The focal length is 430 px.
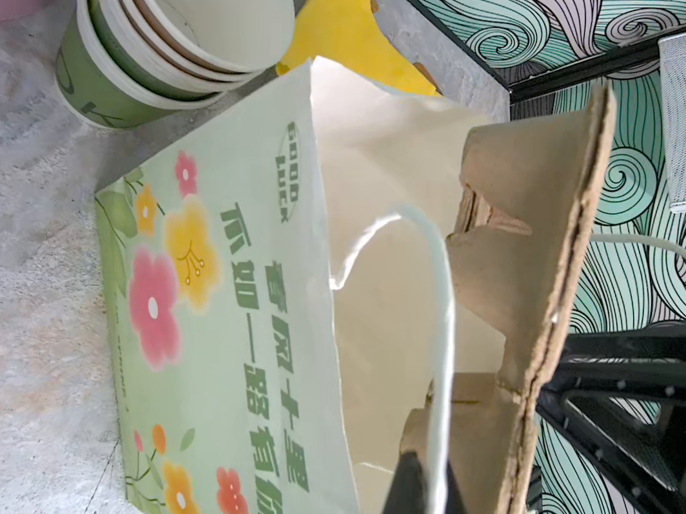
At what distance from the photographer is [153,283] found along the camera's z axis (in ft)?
0.876

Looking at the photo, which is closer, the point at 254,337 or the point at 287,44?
the point at 254,337

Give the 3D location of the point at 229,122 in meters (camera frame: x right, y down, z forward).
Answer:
(-0.045, -0.052, 0.185)

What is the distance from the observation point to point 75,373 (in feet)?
1.102

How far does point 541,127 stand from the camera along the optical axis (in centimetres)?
13.4

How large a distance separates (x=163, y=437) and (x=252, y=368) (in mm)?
122

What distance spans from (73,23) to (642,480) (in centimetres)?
35.2

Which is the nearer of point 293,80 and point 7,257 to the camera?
point 293,80

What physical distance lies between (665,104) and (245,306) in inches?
29.62

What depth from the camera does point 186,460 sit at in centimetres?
25.3

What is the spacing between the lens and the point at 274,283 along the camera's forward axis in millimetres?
168

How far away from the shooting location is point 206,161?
0.204 metres

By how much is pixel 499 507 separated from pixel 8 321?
315 mm

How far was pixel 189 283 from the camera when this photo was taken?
227 millimetres

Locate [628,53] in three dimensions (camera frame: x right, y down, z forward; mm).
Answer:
(548, -367, 727)

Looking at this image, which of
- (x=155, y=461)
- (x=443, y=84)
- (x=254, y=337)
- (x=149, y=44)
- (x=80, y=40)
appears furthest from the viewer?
(x=443, y=84)

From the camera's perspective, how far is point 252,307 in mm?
182

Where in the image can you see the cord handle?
[447,306]
